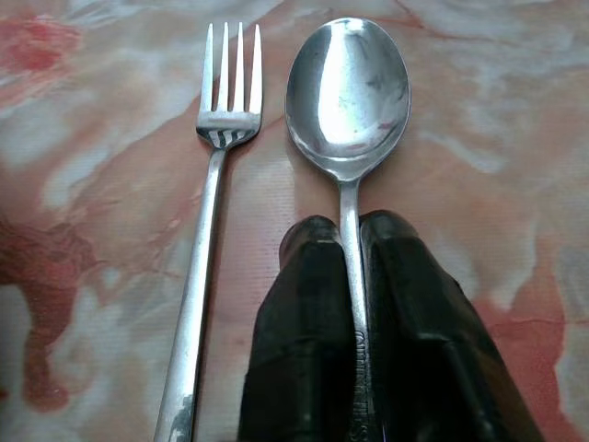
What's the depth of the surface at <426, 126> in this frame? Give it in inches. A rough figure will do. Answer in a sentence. From the lens, the surface at <426, 126> is about 5 in away.
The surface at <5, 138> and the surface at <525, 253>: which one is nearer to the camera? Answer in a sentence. Depth-wise, of the surface at <5, 138> and the surface at <525, 253>, the nearer is the surface at <525, 253>.
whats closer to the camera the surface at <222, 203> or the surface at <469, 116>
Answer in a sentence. When the surface at <222, 203> and the surface at <469, 116> are compared by distance to the camera, the closer is the surface at <222, 203>.
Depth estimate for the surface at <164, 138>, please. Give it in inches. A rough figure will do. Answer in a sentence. The distance from the camera to the surface at <164, 138> is 5 in.
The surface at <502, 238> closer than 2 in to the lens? No.
